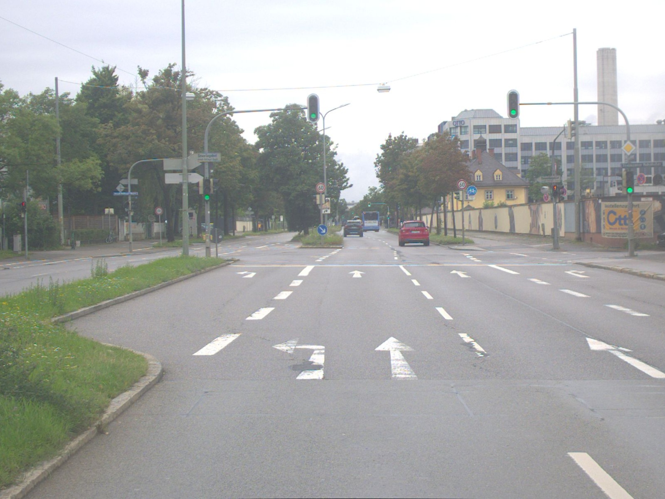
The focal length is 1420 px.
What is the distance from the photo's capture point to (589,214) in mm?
76316

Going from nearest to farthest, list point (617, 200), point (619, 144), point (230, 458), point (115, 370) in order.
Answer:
1. point (230, 458)
2. point (115, 370)
3. point (619, 144)
4. point (617, 200)

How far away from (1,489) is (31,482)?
0.78 ft

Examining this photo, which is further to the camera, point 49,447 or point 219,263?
point 219,263

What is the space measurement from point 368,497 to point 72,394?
9.31ft

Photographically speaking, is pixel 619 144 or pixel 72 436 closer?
pixel 72 436

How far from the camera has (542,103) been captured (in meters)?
52.5

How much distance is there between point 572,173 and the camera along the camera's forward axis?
70661 mm

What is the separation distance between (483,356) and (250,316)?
7352 mm

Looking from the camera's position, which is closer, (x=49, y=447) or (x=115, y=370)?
(x=49, y=447)

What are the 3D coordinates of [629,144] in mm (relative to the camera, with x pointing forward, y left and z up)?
(51975, -10846, 3802)

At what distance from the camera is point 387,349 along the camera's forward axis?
17080mm

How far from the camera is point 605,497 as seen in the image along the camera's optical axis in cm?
799

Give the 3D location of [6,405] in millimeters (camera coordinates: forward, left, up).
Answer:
(9272, 2117, -1008)

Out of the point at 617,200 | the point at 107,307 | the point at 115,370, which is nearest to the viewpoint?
the point at 115,370

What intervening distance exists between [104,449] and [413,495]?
2508 millimetres

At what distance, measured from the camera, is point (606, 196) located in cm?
7046

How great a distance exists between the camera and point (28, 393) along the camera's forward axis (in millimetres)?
9527

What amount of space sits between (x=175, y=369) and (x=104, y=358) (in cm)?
72

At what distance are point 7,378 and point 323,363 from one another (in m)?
6.00

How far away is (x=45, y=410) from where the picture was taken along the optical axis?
30.6ft

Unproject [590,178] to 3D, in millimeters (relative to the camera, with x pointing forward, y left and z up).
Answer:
(76201, -13812, 3781)

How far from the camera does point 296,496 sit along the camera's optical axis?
26.4 feet
